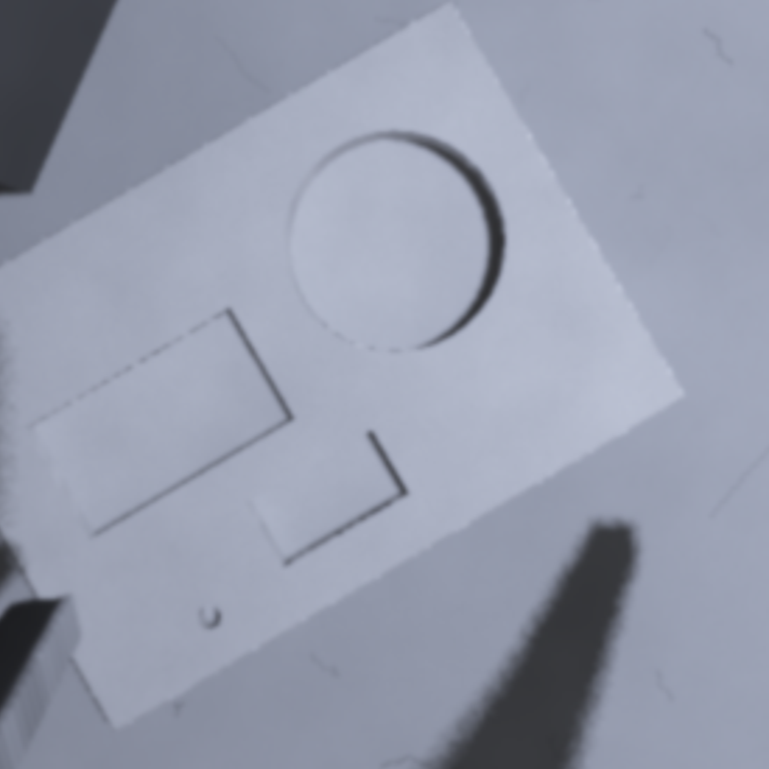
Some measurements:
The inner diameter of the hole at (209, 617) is 0.5cm.
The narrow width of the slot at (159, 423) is 2.5cm.
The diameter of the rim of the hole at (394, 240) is 4.4cm.
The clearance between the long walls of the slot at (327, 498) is 1.4cm.
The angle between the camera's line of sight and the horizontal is 85 degrees.
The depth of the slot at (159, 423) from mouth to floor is 0.3cm.
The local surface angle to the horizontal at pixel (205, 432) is 0 degrees.
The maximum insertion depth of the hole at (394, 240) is 0.7cm.
